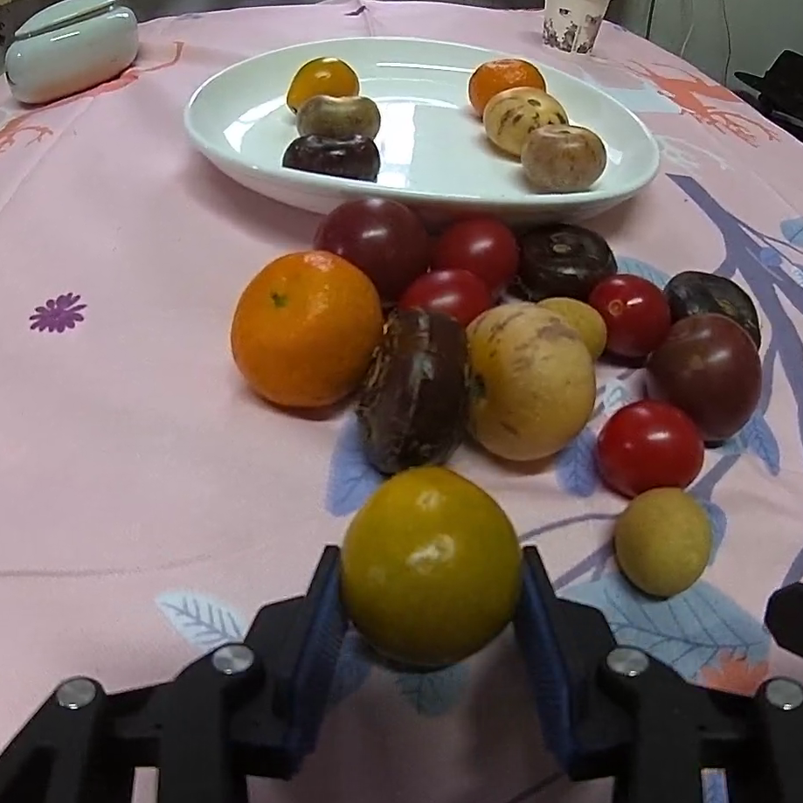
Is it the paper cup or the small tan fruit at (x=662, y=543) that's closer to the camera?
the small tan fruit
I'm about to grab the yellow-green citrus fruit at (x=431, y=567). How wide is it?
3.7cm
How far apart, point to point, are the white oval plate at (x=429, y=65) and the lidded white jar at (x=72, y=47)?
31.9cm
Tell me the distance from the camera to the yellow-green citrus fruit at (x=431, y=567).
9.3cm
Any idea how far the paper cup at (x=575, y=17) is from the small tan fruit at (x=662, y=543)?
54.0cm
